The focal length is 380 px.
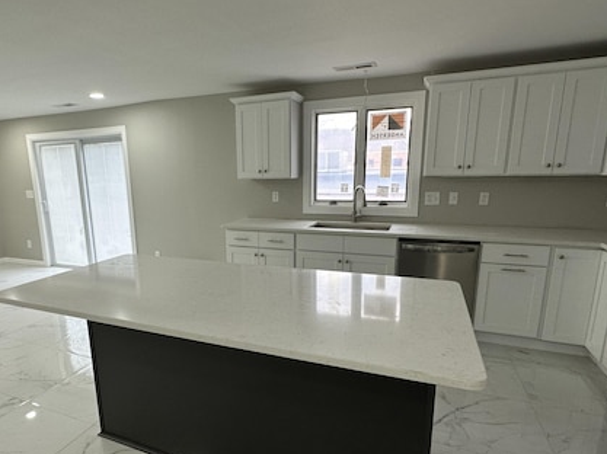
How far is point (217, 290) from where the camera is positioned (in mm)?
1766

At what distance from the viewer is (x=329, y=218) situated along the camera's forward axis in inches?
165

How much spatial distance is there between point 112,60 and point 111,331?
7.36ft

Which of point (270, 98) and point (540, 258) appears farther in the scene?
point (270, 98)

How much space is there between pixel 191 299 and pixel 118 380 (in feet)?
2.44

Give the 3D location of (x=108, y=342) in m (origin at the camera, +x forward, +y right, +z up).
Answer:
(1.84, -1.04, -0.62)

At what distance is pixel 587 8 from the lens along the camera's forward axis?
247cm

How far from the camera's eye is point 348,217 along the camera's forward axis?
414 cm

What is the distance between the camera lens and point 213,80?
3.77 meters

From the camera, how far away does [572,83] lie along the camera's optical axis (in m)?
3.20

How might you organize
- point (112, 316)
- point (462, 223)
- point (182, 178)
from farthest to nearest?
point (182, 178)
point (462, 223)
point (112, 316)

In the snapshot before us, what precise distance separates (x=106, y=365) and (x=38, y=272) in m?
4.59

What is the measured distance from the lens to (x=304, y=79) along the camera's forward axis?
3.89 metres

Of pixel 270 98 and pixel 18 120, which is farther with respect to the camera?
pixel 18 120

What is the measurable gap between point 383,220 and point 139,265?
102 inches

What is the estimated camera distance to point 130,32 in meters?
2.41

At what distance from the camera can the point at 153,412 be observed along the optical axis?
5.98 ft

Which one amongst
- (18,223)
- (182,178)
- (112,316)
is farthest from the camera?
(18,223)

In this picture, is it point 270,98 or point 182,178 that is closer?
point 270,98

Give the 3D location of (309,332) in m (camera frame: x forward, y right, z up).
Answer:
(1.31, 0.01, -0.37)

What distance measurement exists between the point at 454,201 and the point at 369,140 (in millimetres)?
1023

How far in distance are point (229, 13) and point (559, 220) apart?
3.20m

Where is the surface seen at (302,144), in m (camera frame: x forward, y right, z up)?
(4.17, -0.05, 0.87)
